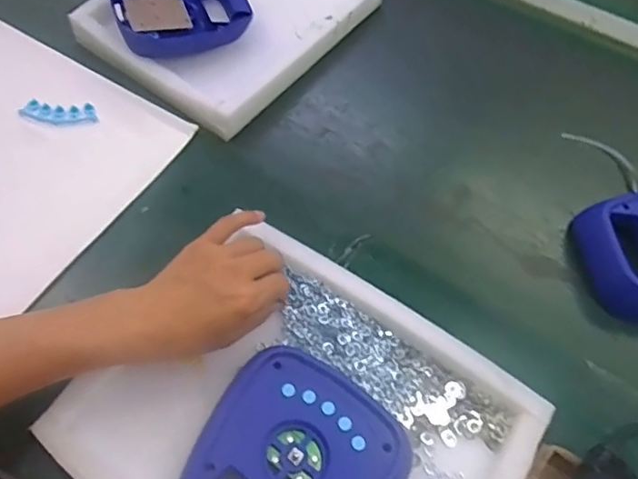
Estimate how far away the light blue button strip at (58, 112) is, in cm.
71.7
